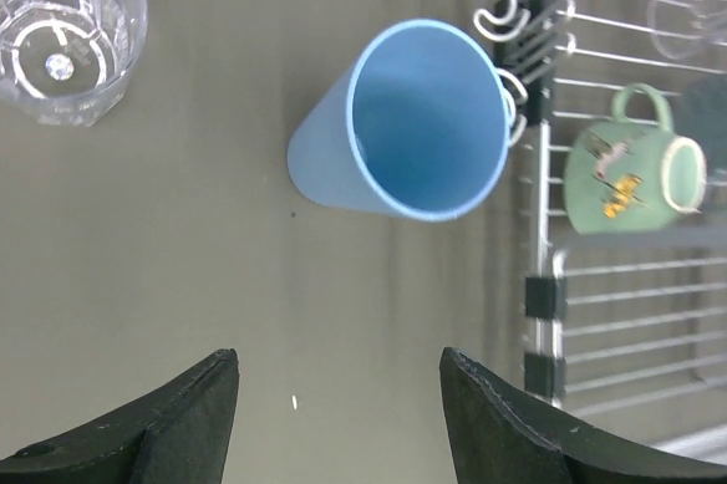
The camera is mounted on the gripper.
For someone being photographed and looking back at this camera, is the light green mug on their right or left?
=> left
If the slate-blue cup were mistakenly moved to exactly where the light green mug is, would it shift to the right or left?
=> right
